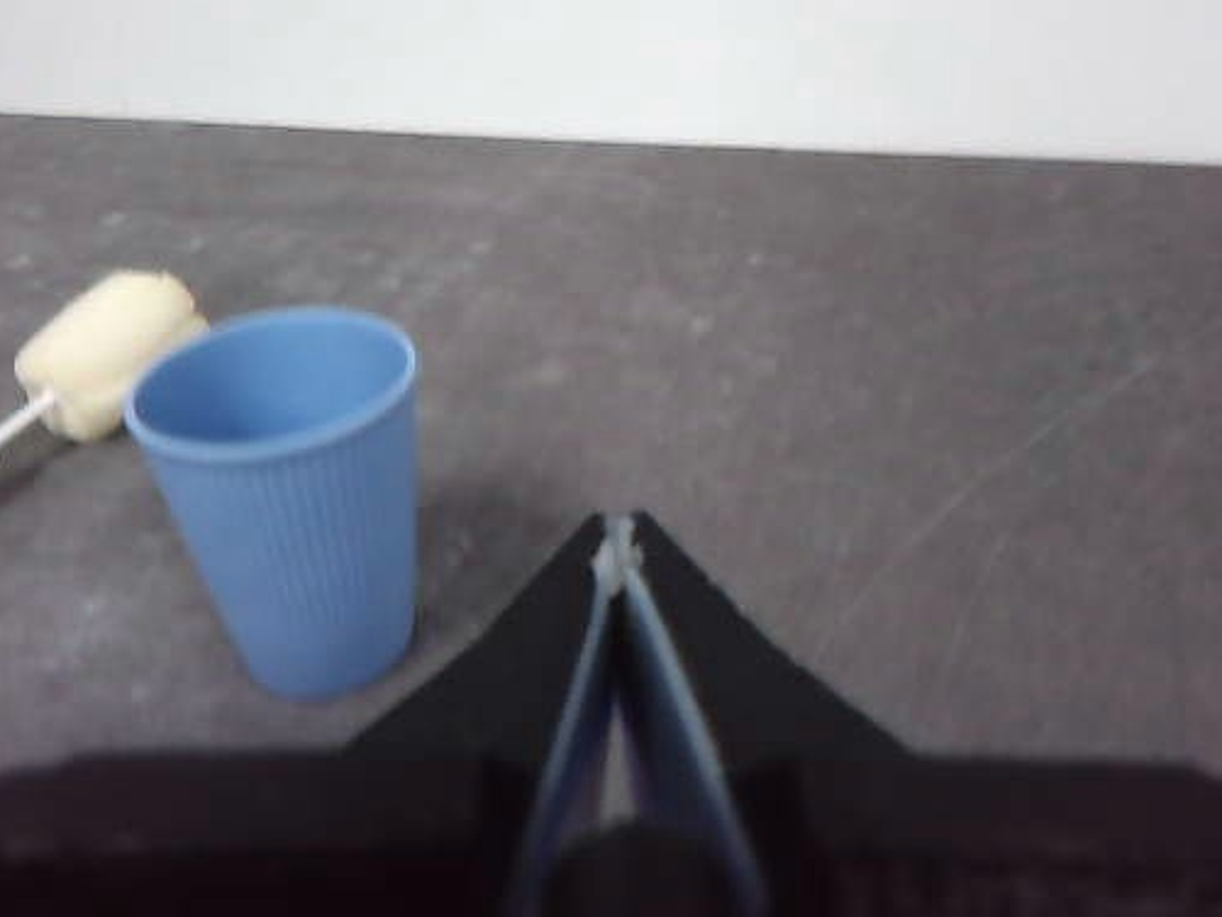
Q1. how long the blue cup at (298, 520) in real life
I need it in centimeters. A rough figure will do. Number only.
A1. 12

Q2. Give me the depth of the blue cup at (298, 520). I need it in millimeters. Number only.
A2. 290

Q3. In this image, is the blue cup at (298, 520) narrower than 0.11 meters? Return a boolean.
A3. true

